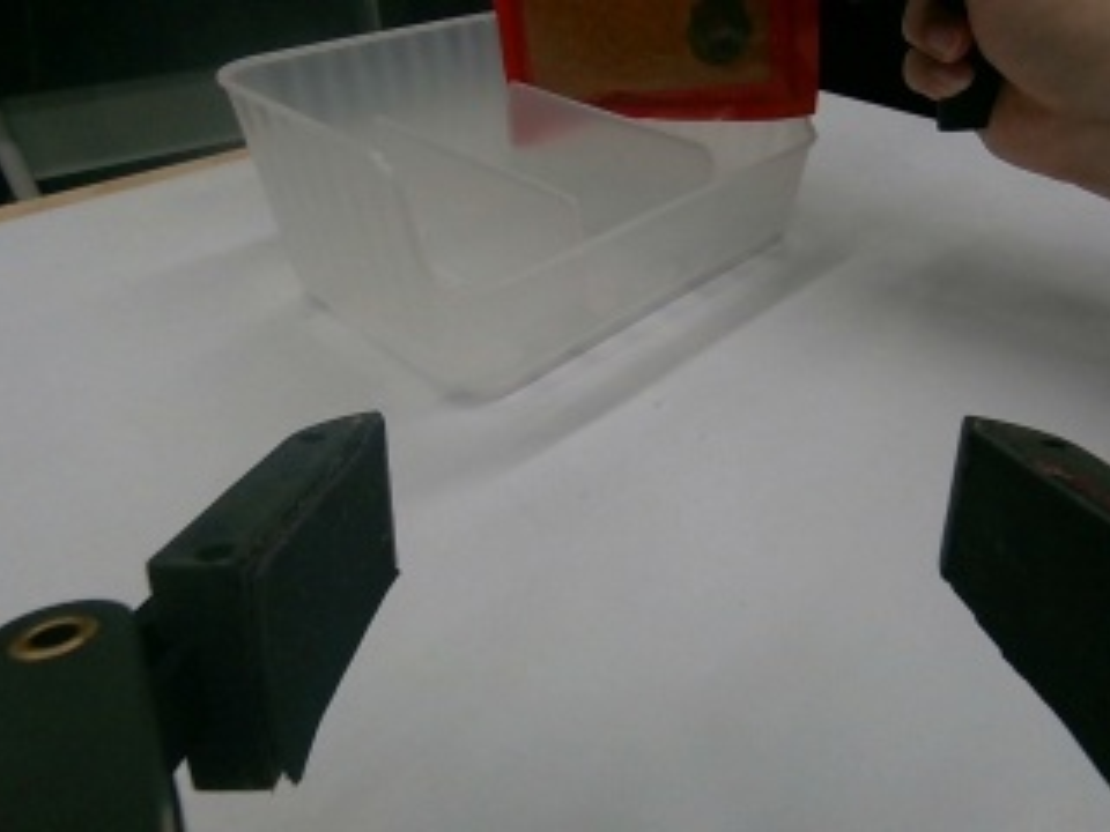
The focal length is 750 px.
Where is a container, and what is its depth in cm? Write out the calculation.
Pixel: (501, 216)
Opposite edges: (242, 127), (704, 279)
Span in the image = sqrt((704 - 242)**2 + (279 - 127)**2) = 486 px
True span ~ 19.1 cm
Distance from the camera = focal length * true span / span in the image = 750 * 19.1 / 486 = 29.5 cm
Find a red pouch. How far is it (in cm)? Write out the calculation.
Pixel: (653, 60)
Opposite edges: (504, 60), (816, 60)
Span in the image = 816 - 504 = 312 px
True span ~ 14.5 cm
Distance from the camera = focal length * true span / span in the image = 750 * 14.5 / 312 = 34.9 cm
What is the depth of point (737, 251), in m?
0.35
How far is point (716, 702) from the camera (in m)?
0.19
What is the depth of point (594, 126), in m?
0.33
